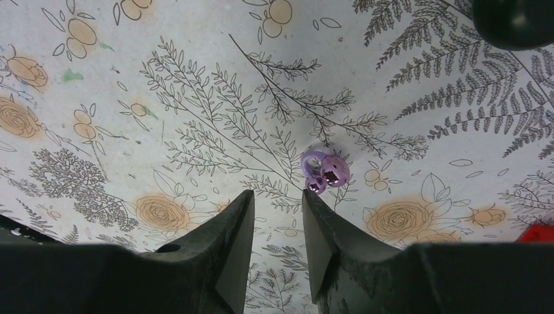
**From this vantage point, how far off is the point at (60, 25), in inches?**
5.2

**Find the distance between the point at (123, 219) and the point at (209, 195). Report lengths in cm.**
8.2

